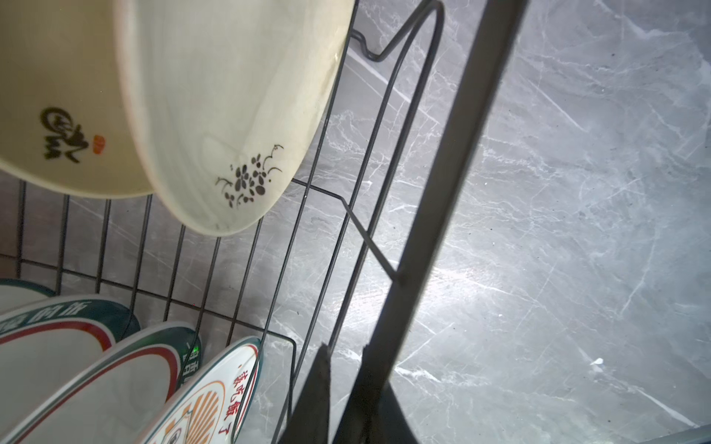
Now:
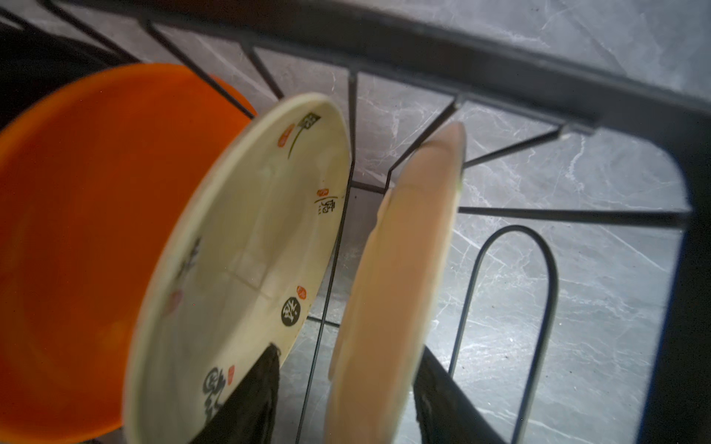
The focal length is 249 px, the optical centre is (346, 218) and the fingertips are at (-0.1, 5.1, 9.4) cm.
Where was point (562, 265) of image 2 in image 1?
[492, 124]
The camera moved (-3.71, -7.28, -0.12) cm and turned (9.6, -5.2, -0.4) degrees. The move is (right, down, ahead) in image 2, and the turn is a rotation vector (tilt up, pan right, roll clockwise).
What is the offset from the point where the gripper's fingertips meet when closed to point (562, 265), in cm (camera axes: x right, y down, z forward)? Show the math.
In image 1: (492, 124)
Lens distortion: small, but non-square pixels can throw off triangulation
Depth by eye ~ 20.2 cm
Right of the camera ~ 17.5 cm
Down from the camera ~ 3.6 cm
Offset = (right, down, depth) - fingertips = (17.5, 3.6, 20.2) - (-0.1, 5.1, 9.4) = (17.6, -1.5, 10.8) cm
If I closed now, would that point be between the fingertips? no
